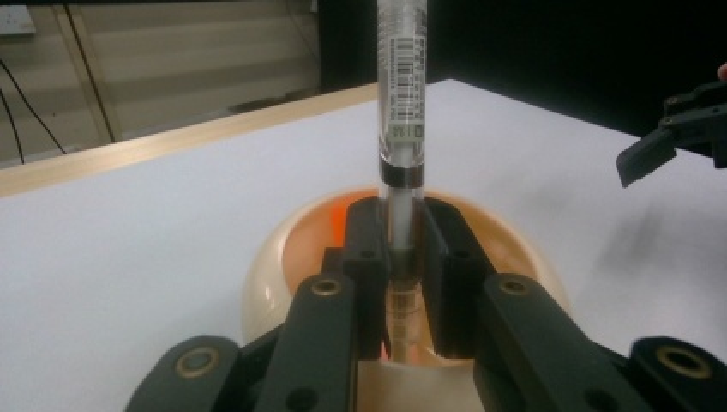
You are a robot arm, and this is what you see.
distance camera the spot at pixel (222, 347)
Give it in centimeters. No need to be exact.
Looks like 6 centimeters.
Checking: how far is the spot at pixel (163, 45) from my camera right now (centimeters)? No need to be exact.
I'd say 132 centimeters.
What is the range offset of the spot at pixel (314, 95) behind the spot at pixel (76, 186) (centimeters)? No need to be exact.
Roughly 159 centimeters.
distance the spot at pixel (76, 186) and the spot at pixel (163, 45)
Give it in centimeters. No need to be exact.
About 126 centimeters.
